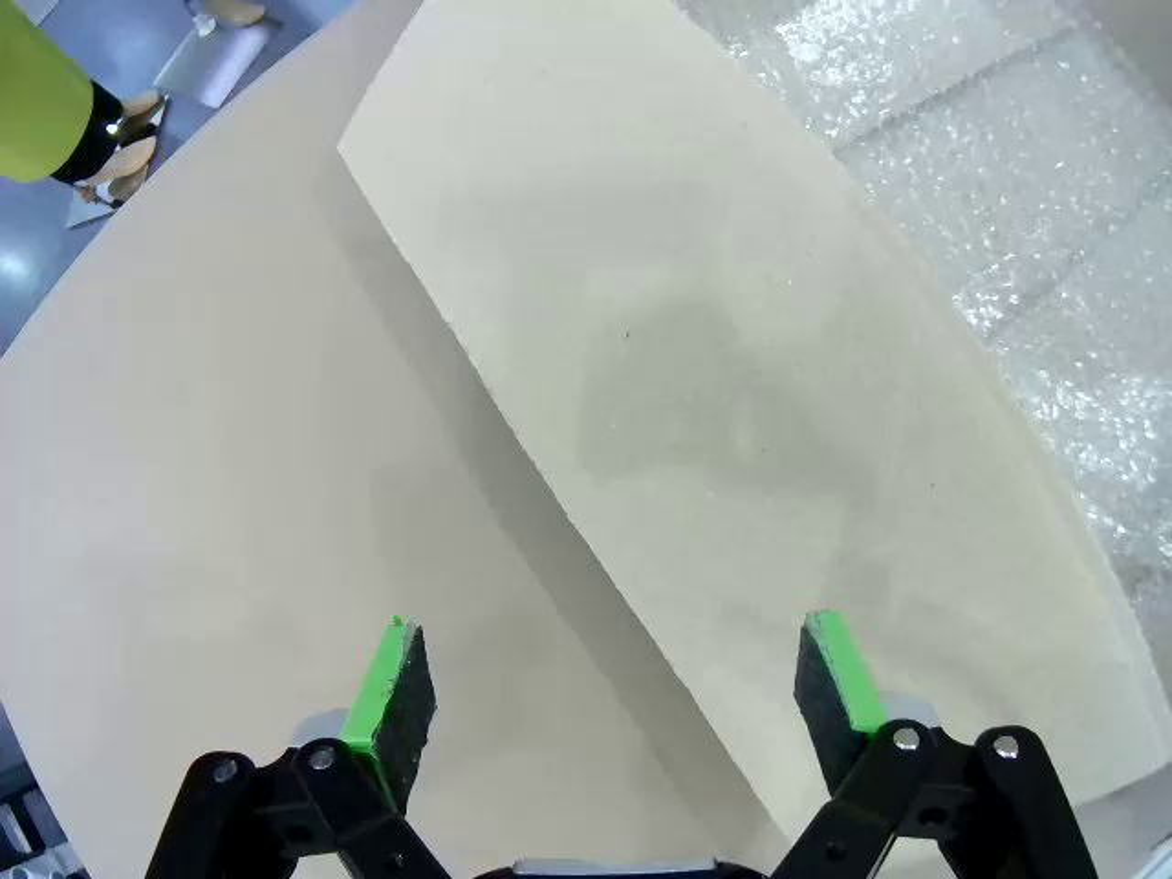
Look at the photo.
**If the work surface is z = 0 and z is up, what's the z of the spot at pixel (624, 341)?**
Measured up from the work surface, the spot at pixel (624, 341) is at 62 millimetres.

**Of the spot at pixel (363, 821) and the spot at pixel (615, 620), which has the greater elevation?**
Of the spot at pixel (363, 821) and the spot at pixel (615, 620), the spot at pixel (363, 821) is higher.

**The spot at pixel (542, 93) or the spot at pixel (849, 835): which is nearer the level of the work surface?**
Of the spot at pixel (542, 93) and the spot at pixel (849, 835), the spot at pixel (542, 93) is lower.

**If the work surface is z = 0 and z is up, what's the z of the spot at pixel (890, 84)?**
Relative to the work surface, the height of the spot at pixel (890, 84) is 15 millimetres.

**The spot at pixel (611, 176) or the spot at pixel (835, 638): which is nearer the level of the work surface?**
The one that's lower is the spot at pixel (611, 176).

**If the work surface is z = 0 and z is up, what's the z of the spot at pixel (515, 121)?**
Measured up from the work surface, the spot at pixel (515, 121) is at 70 millimetres.

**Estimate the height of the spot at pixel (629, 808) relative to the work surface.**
The spot at pixel (629, 808) is 0 millimetres above the work surface.

